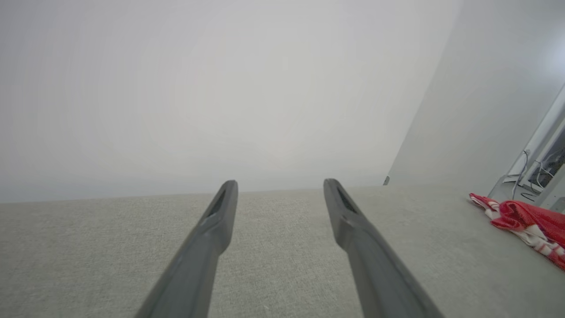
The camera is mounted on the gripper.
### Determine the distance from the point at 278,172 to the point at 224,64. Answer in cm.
27.0 centimetres

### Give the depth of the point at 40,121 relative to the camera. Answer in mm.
317 millimetres

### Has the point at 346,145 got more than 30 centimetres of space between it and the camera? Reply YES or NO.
YES

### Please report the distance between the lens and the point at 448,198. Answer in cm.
37.6 centimetres

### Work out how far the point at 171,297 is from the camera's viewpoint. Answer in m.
0.053 metres

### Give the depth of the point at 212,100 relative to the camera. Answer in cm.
40.6 centimetres

